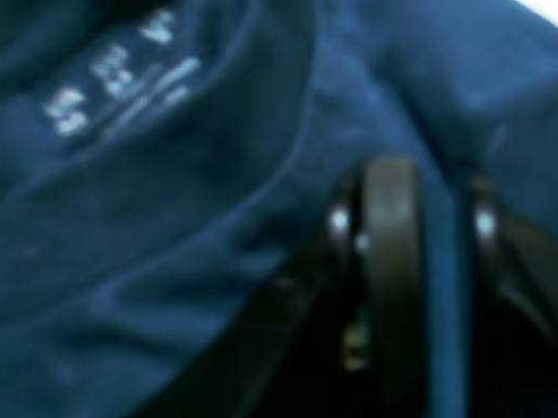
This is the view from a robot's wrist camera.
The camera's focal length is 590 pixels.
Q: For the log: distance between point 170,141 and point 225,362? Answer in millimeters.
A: 74 mm
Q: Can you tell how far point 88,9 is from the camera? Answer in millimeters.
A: 155 mm
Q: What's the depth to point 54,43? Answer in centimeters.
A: 16 cm
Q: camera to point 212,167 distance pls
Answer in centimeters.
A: 14 cm
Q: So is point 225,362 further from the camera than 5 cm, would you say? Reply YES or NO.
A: YES
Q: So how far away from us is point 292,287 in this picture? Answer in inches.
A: 3 in
